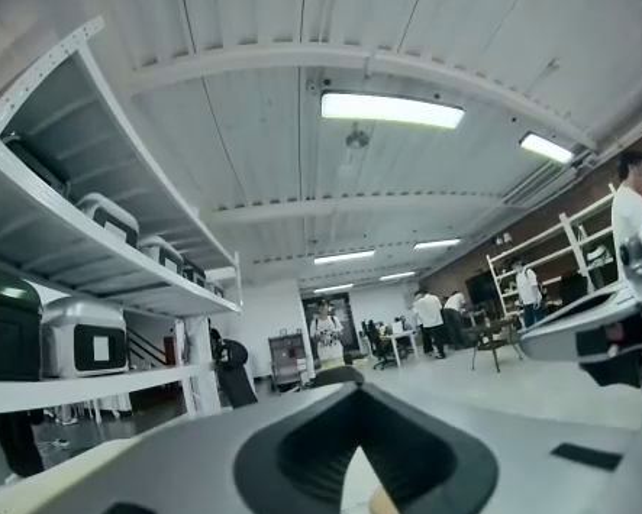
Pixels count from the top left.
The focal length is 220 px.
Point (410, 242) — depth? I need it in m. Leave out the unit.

4.54

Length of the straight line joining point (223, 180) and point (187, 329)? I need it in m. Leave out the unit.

1.60

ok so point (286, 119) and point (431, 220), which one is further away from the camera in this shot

point (431, 220)

